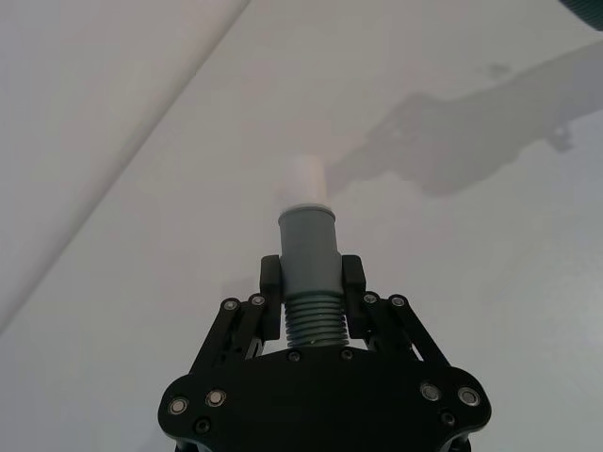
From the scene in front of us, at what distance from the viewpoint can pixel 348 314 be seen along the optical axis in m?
0.143

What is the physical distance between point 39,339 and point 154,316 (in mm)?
85

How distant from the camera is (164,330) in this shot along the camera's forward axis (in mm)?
253

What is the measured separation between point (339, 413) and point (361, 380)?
12mm

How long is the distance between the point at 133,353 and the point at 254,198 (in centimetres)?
14.3

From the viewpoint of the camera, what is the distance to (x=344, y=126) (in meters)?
0.330

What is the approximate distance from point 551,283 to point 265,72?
31.1cm

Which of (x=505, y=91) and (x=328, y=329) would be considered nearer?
(x=328, y=329)

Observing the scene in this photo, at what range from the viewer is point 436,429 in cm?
8.3

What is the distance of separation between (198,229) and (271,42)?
0.769 ft

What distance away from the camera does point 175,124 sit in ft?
1.159

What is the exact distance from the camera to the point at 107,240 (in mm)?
297

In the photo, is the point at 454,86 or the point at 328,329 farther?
the point at 454,86

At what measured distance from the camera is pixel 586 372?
219 mm

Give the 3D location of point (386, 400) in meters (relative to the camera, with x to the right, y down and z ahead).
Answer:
(0.021, 0.042, 0.090)

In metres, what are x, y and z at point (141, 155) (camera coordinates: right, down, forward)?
(-0.146, -0.066, 0.340)

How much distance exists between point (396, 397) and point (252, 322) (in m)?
0.062

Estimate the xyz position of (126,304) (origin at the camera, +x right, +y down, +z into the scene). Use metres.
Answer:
(-0.125, 0.056, 0.266)

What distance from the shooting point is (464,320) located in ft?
0.784

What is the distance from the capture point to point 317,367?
0.101m

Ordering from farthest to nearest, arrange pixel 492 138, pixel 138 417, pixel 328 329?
pixel 492 138
pixel 138 417
pixel 328 329

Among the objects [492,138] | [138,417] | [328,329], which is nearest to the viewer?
[328,329]
